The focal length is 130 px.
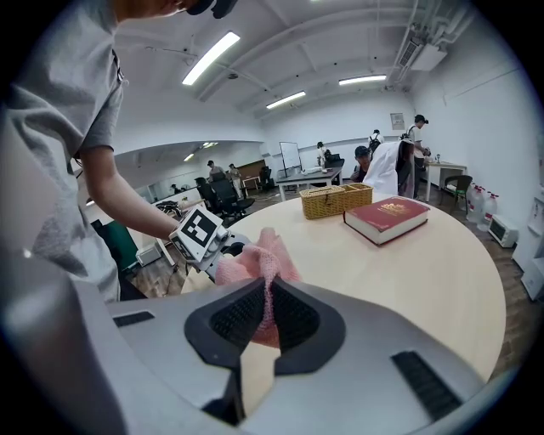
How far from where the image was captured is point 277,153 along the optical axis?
16.855ft

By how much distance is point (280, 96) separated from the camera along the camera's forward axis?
126.55 inches

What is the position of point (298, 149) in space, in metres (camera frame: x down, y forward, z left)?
(-2.619, 4.649, -1.085)

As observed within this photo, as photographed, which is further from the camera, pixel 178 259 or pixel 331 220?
pixel 178 259

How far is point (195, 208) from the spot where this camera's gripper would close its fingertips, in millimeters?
178

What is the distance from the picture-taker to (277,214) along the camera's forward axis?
2.204 feet

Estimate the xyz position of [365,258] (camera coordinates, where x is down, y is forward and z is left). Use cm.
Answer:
(10.5, 26.3, -22.9)

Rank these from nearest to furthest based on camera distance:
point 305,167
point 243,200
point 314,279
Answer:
point 314,279 → point 243,200 → point 305,167

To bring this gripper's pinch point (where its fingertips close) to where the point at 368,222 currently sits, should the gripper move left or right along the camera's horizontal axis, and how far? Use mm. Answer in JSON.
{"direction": "right", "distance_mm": 281}

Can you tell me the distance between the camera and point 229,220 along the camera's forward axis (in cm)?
303.0

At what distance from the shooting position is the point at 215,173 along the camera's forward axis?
7.913ft

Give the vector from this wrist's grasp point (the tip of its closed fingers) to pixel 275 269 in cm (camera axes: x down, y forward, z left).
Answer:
(-0.2, 0.9, -1.1)

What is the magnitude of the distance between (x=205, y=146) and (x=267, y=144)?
2.572 meters

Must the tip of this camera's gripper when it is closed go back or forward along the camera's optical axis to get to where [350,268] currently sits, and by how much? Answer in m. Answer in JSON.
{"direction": "forward", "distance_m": 0.148}

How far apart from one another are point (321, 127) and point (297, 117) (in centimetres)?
99.6

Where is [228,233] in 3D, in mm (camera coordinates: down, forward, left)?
(36, 256, 88)

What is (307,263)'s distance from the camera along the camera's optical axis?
0.306m

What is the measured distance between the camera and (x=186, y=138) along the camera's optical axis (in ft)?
8.447

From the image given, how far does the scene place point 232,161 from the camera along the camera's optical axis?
5.217m

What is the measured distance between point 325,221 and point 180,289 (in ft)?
5.490

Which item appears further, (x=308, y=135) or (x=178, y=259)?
(x=308, y=135)

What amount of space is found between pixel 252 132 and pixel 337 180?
372.3 cm

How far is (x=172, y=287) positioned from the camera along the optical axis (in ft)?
4.013

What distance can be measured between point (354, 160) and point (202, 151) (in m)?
5.687

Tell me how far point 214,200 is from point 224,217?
0.646 metres

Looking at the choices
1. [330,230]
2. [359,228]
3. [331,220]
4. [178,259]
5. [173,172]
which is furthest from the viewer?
[173,172]

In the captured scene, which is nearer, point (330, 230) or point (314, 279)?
point (314, 279)
